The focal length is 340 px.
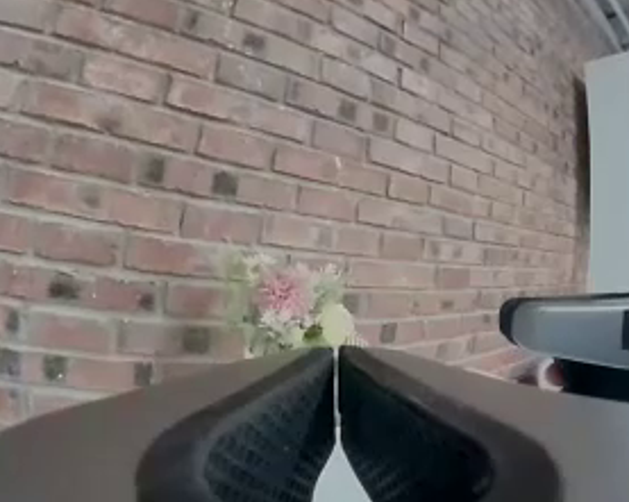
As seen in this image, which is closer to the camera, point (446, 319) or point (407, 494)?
point (407, 494)

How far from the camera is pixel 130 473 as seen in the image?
0.172 ft

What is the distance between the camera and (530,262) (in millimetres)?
1001

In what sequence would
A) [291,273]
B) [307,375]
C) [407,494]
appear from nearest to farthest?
1. [407,494]
2. [307,375]
3. [291,273]

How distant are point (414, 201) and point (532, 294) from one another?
64.7 centimetres

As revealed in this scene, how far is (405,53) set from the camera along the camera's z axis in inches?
26.07

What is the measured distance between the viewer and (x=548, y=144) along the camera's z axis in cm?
103.0

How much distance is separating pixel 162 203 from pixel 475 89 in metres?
0.816

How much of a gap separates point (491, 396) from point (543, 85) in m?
1.383

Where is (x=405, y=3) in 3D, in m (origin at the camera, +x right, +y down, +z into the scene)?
(0.212, -0.572, 0.650)

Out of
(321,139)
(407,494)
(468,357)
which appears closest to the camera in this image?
(407,494)

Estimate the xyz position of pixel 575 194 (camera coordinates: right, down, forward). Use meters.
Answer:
(1.064, -0.192, 1.173)

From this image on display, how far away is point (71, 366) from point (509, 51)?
133.6cm

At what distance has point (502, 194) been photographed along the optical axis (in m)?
0.888

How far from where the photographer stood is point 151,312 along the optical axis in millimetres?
482

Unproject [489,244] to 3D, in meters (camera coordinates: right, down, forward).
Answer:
(0.472, -0.006, 0.870)

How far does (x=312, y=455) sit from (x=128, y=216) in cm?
44.7

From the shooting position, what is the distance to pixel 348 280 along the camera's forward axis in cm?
64.8

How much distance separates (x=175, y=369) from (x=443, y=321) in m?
0.594

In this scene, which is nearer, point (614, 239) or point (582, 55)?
point (614, 239)

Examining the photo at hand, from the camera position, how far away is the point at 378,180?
2.162 feet

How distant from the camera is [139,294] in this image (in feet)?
1.546

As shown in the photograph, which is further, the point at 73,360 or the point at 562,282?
the point at 562,282
